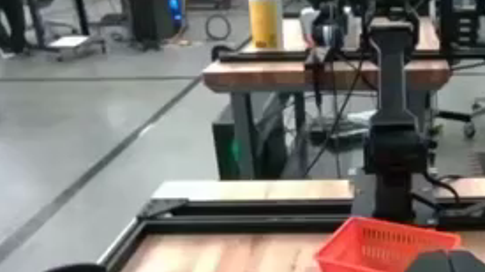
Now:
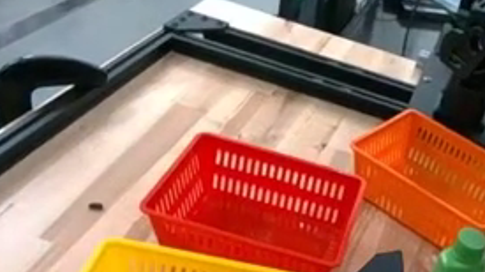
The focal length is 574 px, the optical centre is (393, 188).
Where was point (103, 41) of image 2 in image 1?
[63, 254]
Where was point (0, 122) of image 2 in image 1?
out of view
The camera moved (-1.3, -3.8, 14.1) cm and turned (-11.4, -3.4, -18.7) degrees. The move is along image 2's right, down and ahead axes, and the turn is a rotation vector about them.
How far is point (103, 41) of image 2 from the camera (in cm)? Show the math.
Match in image 1: (63, 254)
Lens distortion: small
With the camera's turn undone = (63, 254) rotated by (11.4, 3.4, 18.7) degrees = (117, 39)
Parallax in x = 117 - 103 = 14 px
Pixels from centre = 117 - 393 = -276 px
Depth = (focal length * move right - pixels from centre * move ahead) / parallax = (574 * (-1.3) - (-276) * 14.1) / 14 = (-746.2 - (-3891.6)) / 14 = 3145.4 / 14 = 224.7 cm
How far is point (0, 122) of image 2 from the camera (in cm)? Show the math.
Match in image 1: out of view, so can't triangulate
Depth ≈ 54.8 cm
